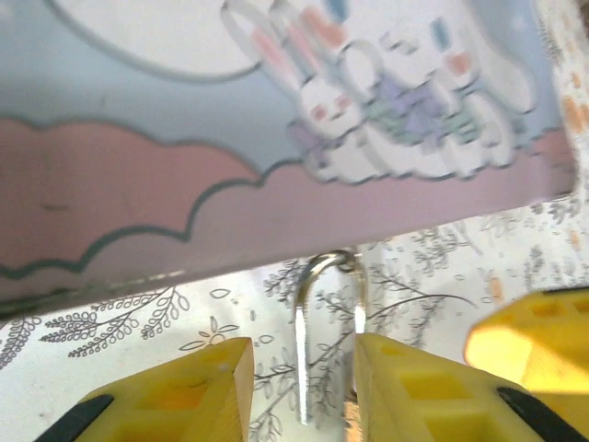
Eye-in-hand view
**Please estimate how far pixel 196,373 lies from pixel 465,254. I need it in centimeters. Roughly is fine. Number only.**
18

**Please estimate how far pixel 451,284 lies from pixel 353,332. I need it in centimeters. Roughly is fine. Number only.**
7

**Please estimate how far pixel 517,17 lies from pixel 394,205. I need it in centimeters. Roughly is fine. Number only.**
10

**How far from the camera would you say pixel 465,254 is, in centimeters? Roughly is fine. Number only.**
20

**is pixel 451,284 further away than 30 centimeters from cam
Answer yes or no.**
No.

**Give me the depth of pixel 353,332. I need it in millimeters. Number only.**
149

